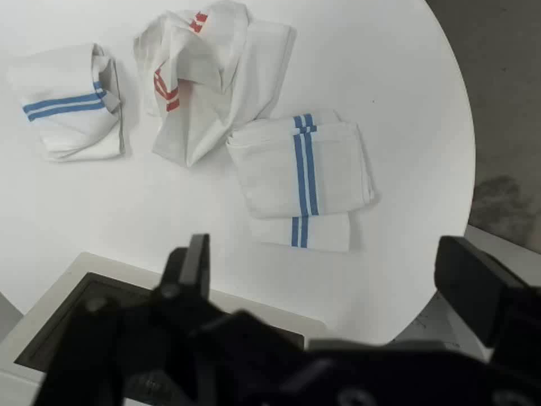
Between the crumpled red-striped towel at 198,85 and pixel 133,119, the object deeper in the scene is pixel 133,119.
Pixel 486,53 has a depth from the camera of 1184 mm.
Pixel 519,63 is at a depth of 1185 mm.
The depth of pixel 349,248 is 689 mm.
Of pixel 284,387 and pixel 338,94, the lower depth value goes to pixel 284,387.
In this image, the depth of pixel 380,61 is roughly 546 mm.
